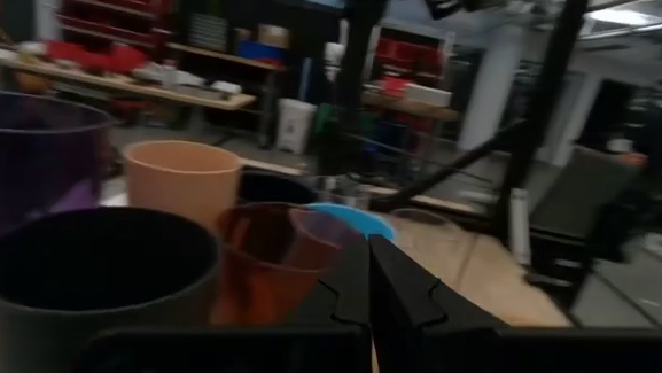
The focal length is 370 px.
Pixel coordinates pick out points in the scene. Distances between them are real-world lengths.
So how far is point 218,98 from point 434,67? ~328.4 cm
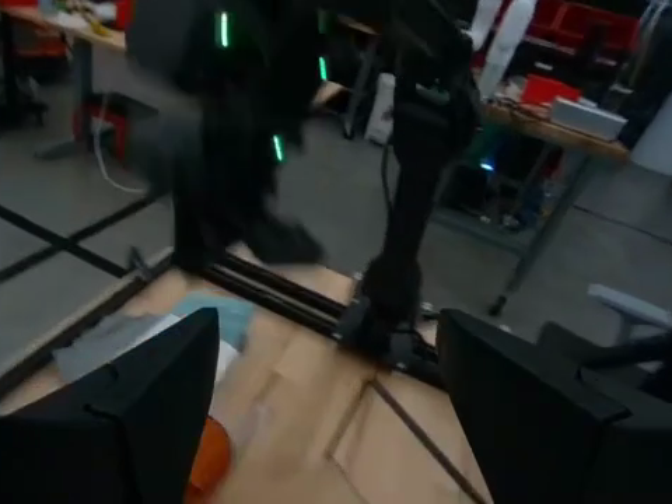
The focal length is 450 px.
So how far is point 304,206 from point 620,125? ~170.1 cm
